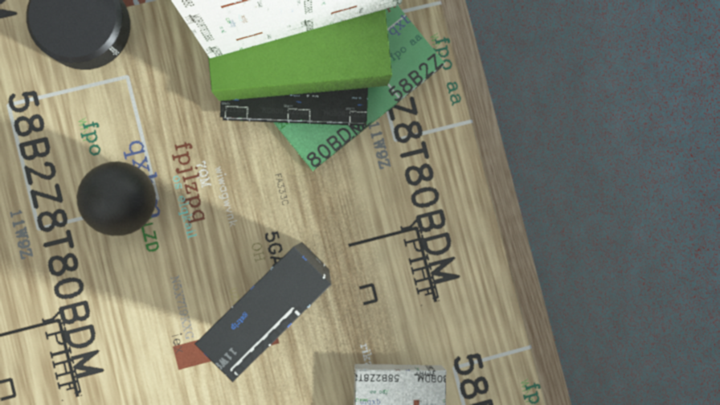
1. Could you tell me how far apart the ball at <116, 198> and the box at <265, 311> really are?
~19.7cm
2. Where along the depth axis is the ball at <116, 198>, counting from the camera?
~56.6cm
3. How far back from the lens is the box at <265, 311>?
~45.2cm
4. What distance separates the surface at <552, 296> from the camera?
~128.6cm
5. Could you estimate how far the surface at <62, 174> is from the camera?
~62.9cm
